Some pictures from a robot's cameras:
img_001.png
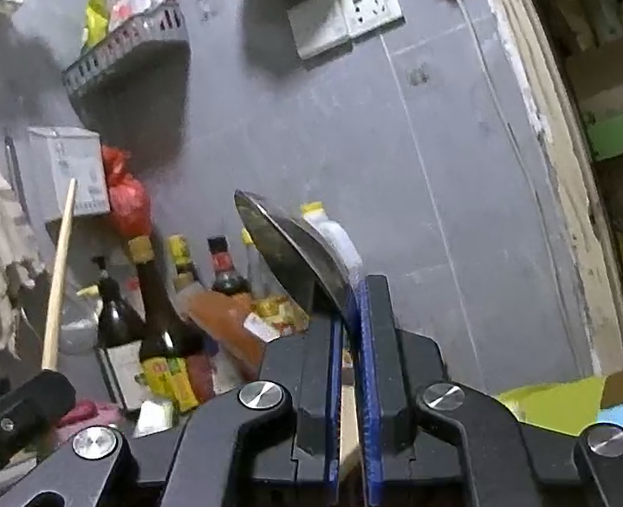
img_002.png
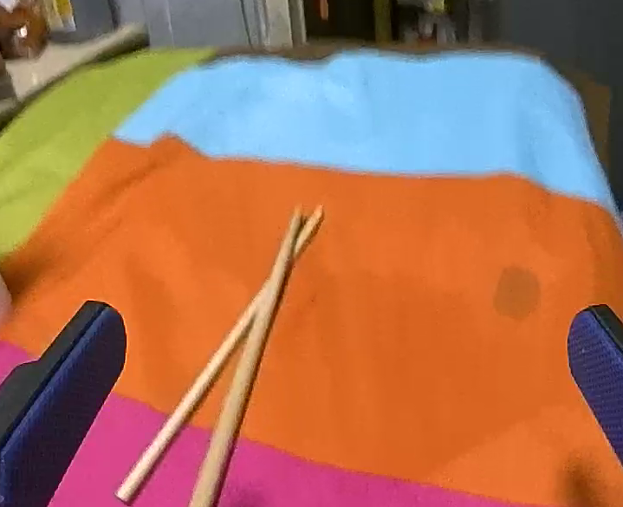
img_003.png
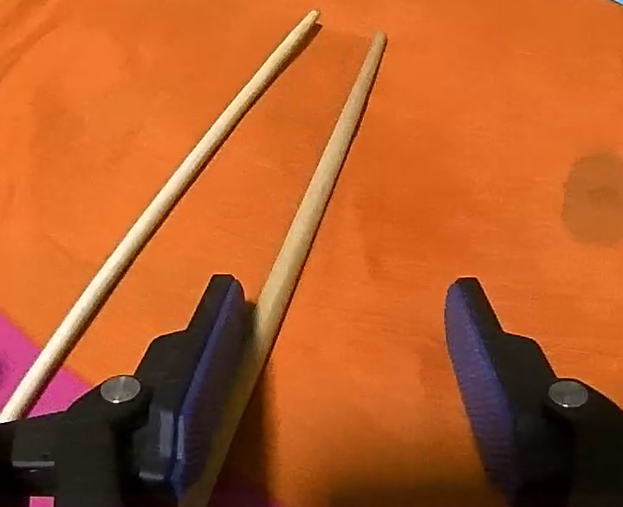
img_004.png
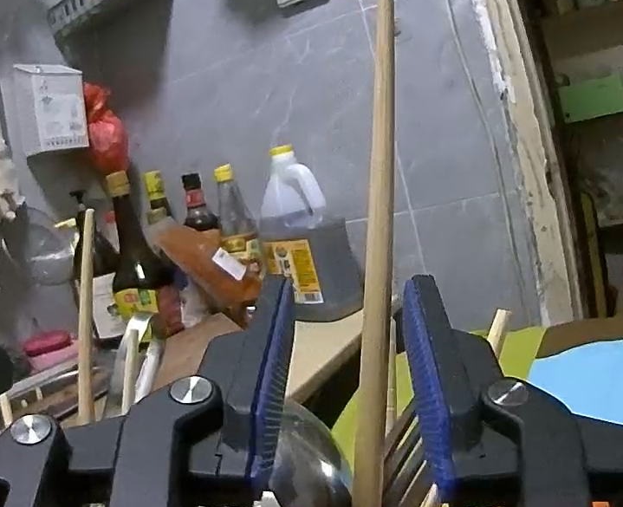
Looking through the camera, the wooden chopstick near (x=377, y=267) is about 131 mm away.
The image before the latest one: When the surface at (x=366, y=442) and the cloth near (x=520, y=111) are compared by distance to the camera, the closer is the surface at (x=366, y=442).
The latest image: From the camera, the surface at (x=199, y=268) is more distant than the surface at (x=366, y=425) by 593 mm.
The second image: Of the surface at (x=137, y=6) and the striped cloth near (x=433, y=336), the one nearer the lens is the striped cloth near (x=433, y=336).
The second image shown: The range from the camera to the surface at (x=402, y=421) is 190 mm.
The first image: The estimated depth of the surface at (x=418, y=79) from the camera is 678 mm.
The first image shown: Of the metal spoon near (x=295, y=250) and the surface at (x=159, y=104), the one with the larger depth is the surface at (x=159, y=104).
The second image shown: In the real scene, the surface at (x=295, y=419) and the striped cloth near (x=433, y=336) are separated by 69 mm, point to point.
